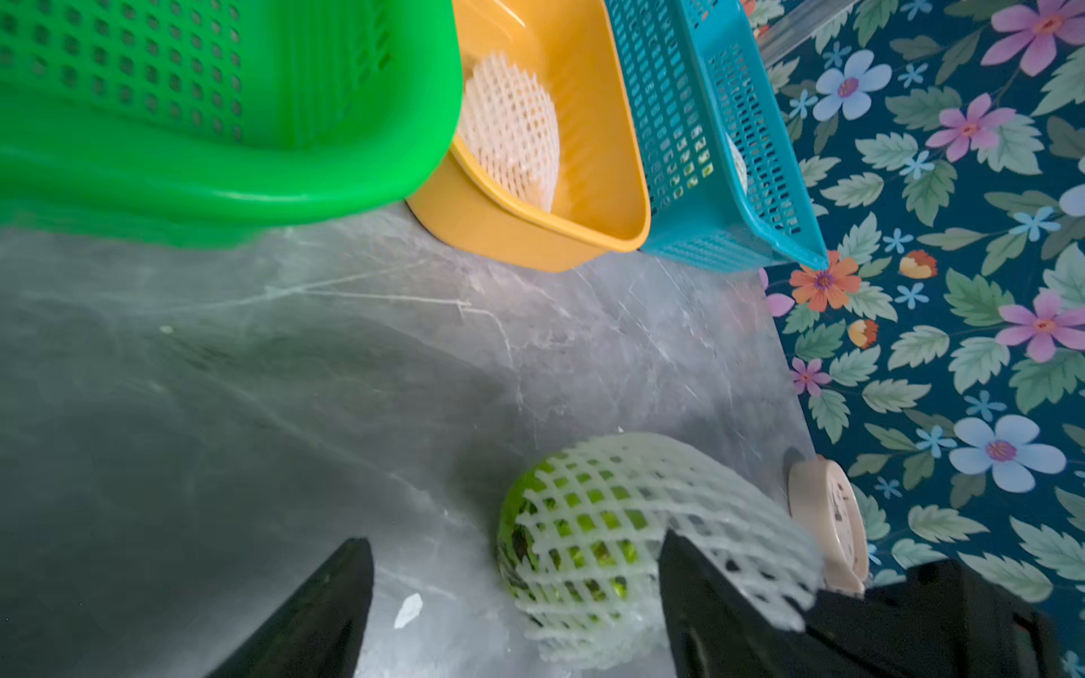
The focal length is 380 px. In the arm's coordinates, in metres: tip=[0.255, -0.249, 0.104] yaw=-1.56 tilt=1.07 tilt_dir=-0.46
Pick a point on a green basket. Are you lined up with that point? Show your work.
Green basket: at (198, 121)
Spot straight below the gripper: (387, 544)
Gap right in the picture ≈ -0.103 m
Gap up in the picture ≈ 0.148 m
Picture right, in the arm's axes = (cos(yaw), sin(yaw)) = (cos(-1.56), sin(-1.56)) = (0.011, -1.000)
Picture up, in the arm's axes = (-sin(yaw), cos(yaw)) = (1.000, 0.011)
Move = gap right * picture right + gap up * picture up = -0.103 * (0.011, -1.000) + 0.148 * (1.000, 0.011) = (0.147, 0.105) m
New position = tip + move = (0.255, -0.249) + (0.147, 0.105) = (0.402, -0.144) m
Length of the move = sqrt(0.147^2 + 0.105^2) = 0.181 m
Lined up (within 0.02 m)? 0.181 >= 0.02, so no
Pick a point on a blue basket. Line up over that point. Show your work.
Blue basket: at (698, 90)
Spot straight below the gripper: (387, 544)
Gap right in the picture ≈ 0.153 m
Gap up in the picture ≈ 0.284 m
Picture right, in the arm's axes = (cos(yaw), sin(yaw)) = (cos(-1.56), sin(-1.56)) = (0.011, -1.000)
Picture up, in the arm's axes = (-sin(yaw), cos(yaw)) = (1.000, 0.011)
Move = gap right * picture right + gap up * picture up = 0.153 * (0.011, -1.000) + 0.284 * (1.000, 0.011) = (0.286, -0.150) m
New position = tip + move = (0.255, -0.249) + (0.286, -0.150) = (0.541, -0.399) m
Length of the move = sqrt(0.286^2 + (-0.150)^2) = 0.323 m
Already lined up (within 0.02 m)? 0.323 >= 0.02, so no
